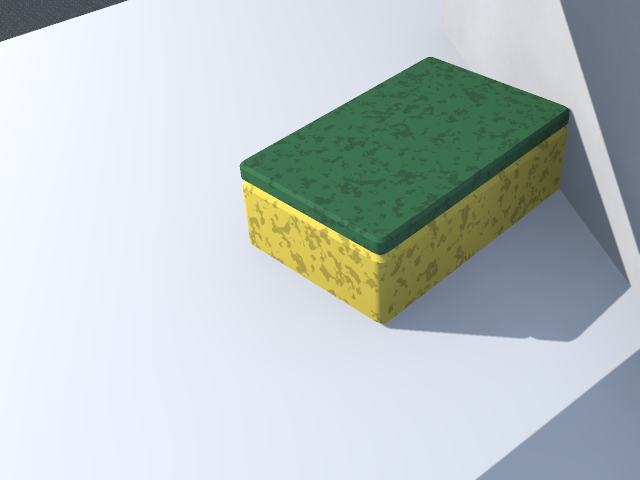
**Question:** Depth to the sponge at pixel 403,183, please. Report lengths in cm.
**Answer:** 25.8 cm

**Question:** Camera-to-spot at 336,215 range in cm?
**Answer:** 24.8 cm

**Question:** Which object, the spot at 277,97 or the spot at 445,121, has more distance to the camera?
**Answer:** the spot at 277,97

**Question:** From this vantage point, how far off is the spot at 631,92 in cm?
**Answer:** 24.6 cm

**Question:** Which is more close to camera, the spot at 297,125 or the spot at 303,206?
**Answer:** the spot at 303,206

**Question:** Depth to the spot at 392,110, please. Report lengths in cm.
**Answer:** 29.1 cm

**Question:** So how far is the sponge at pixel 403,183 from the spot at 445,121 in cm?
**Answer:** 3.7 cm

